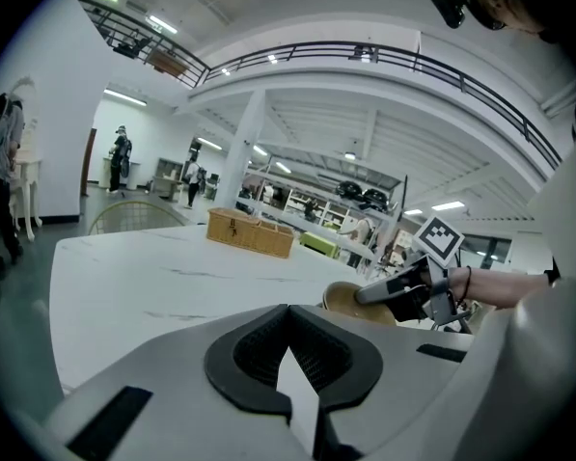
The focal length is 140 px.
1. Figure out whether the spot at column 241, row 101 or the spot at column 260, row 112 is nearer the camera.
spot at column 260, row 112
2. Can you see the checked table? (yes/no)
no
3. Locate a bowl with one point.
column 349, row 301
